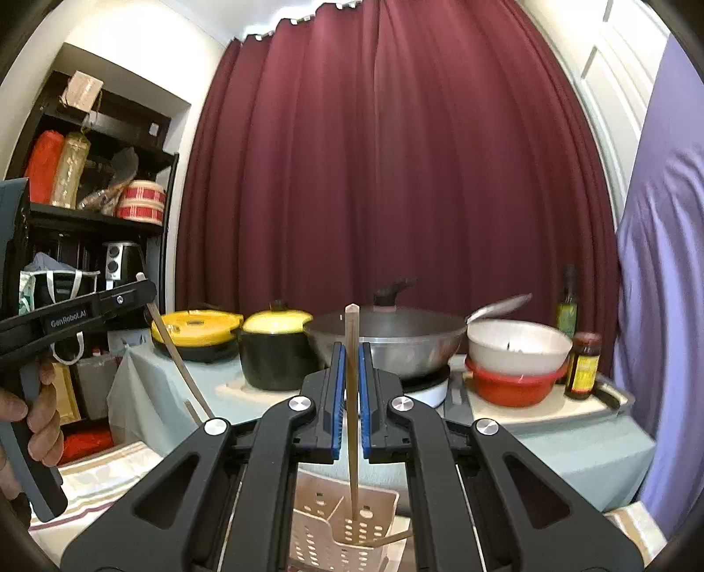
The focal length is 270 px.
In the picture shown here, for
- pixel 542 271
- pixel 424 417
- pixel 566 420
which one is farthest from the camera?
pixel 542 271

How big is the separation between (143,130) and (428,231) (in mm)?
1515

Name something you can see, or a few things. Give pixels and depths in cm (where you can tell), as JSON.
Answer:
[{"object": "white perforated utensil basket", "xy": [348, 528]}, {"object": "cloth-covered table", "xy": [585, 449]}, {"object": "wok", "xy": [387, 339], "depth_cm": 39.2}]

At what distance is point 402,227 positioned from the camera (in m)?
0.830

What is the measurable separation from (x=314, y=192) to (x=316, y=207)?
6.1cm

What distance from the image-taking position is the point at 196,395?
199mm

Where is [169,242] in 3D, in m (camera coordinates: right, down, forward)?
(-0.810, -0.184, 0.990)

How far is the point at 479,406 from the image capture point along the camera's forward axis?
16.80 inches

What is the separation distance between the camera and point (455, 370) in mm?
614

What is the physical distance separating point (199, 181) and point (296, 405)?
130.3cm

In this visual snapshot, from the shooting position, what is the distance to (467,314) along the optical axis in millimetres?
807

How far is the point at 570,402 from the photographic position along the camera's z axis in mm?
358

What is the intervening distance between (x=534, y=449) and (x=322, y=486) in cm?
33.0

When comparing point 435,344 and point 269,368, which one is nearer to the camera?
point 435,344

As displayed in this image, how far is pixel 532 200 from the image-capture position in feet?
2.327

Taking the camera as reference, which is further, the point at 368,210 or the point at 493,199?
the point at 368,210

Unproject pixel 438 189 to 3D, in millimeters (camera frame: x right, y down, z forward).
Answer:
(271, -299, 791)

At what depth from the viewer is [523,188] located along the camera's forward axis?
71.3 centimetres
